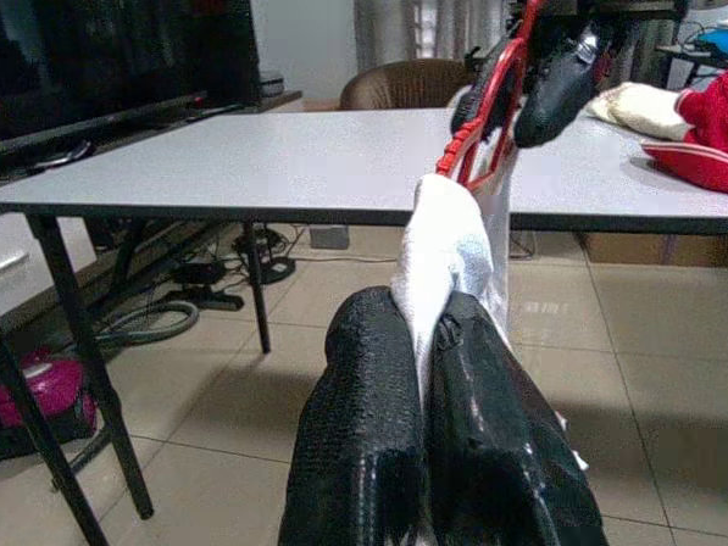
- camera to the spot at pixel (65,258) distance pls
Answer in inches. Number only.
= 31.6
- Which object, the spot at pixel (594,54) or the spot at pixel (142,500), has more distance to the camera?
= spot at pixel (142,500)
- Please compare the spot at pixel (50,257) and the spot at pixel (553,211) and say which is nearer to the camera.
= spot at pixel (553,211)
